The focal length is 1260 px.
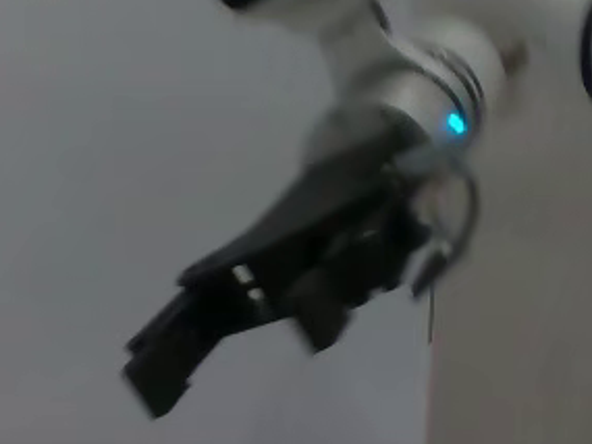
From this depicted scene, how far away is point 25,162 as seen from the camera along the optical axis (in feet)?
2.956

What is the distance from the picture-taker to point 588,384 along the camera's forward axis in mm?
1945

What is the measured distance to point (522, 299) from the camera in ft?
6.319

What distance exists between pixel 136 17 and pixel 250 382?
0.274m

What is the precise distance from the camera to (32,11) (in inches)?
35.02

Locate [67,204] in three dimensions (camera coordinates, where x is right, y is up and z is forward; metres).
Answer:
(-0.164, 0.013, 0.903)

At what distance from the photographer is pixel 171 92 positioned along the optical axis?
35.15 inches

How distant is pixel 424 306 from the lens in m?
0.908

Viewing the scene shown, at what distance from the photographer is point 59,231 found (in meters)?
0.905

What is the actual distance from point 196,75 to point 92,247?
0.145m

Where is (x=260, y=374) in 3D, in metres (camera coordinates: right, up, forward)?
(-0.025, -0.111, 0.911)

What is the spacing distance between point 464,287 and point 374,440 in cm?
102.3

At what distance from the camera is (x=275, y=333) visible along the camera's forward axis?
2.983 ft

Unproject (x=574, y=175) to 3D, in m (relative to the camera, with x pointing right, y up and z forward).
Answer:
(0.412, 0.069, 1.908)

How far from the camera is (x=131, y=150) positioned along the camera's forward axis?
0.897 m

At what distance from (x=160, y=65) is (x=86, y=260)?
0.150 meters

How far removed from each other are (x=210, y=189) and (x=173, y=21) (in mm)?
121

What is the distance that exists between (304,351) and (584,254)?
1096 millimetres
